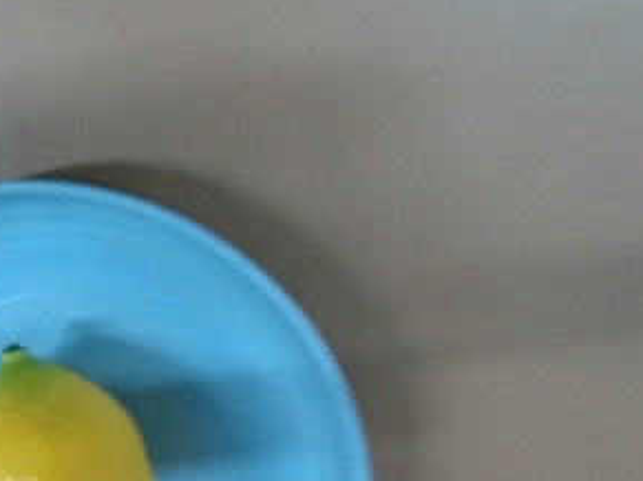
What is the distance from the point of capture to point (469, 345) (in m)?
0.272

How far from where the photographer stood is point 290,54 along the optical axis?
253mm

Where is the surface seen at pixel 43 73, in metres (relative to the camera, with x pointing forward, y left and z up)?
(0.257, 0.086, 0.051)

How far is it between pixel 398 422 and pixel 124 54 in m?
0.145

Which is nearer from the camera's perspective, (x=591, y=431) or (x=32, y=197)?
(x=32, y=197)

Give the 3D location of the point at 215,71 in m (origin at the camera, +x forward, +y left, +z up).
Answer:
(0.255, 0.032, 0.051)

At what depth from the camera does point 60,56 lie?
25.6cm

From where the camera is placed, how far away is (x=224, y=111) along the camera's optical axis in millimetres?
258

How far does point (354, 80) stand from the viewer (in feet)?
0.835

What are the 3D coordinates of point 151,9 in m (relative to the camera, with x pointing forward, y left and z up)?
(0.252, 0.051, 0.069)

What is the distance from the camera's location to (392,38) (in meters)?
0.251

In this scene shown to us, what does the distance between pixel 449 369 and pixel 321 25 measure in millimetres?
114

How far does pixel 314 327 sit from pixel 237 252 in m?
0.044

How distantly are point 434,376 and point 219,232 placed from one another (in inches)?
3.22

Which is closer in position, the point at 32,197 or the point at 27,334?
the point at 32,197

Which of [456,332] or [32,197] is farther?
[456,332]

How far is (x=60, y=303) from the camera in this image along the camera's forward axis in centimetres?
26.9

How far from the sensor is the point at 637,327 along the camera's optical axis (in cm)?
26.8

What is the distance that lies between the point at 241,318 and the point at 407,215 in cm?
5.9

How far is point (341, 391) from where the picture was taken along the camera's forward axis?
24.8cm

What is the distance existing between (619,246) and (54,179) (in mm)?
175
